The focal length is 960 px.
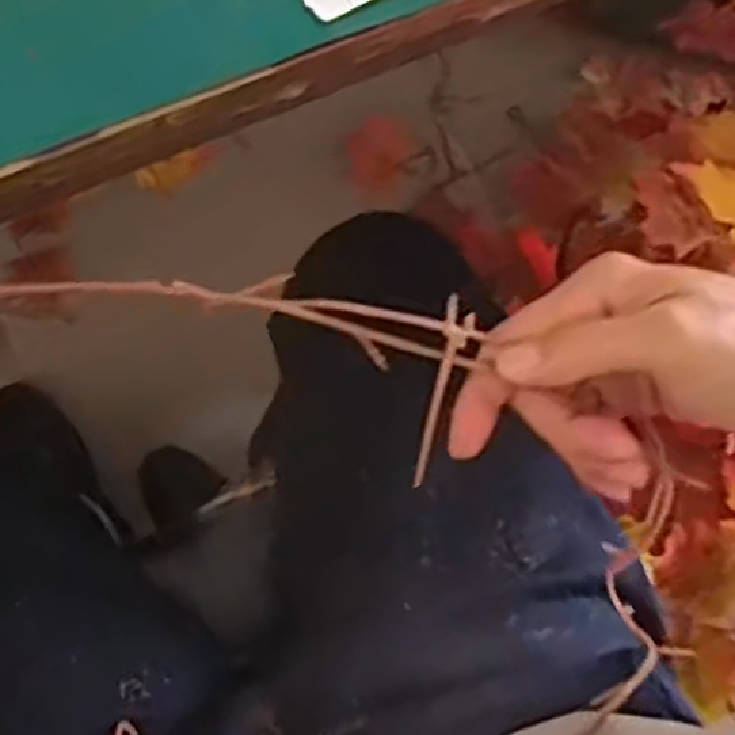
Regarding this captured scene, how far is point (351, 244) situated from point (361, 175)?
0.454m

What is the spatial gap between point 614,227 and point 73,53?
2.482 feet

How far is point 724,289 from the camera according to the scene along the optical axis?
35.4 cm

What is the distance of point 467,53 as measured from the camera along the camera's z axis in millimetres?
1144

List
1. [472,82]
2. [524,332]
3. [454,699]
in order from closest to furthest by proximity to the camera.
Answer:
[524,332]
[454,699]
[472,82]

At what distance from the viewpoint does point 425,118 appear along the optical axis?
114.5 cm

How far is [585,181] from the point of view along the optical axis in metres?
1.119

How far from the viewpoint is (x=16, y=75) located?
1.230 ft

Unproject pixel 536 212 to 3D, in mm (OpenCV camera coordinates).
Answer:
(188, -179, 1117)

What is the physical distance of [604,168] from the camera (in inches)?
43.98

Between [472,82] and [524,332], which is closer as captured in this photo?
[524,332]

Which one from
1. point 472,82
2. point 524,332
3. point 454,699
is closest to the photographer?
point 524,332

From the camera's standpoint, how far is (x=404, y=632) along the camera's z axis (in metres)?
0.522

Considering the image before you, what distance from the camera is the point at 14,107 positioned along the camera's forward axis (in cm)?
37.4

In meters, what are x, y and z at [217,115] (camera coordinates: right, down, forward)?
(-0.063, -0.107, 0.393)

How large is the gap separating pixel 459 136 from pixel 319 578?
72.6cm

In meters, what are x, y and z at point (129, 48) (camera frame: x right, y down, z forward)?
(-0.100, -0.135, 0.383)

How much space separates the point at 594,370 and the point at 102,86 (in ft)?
0.736

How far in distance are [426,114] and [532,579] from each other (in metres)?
0.735

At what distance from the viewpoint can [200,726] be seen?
495 millimetres

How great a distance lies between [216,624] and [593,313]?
0.347 m

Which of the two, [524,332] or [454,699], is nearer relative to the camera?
[524,332]
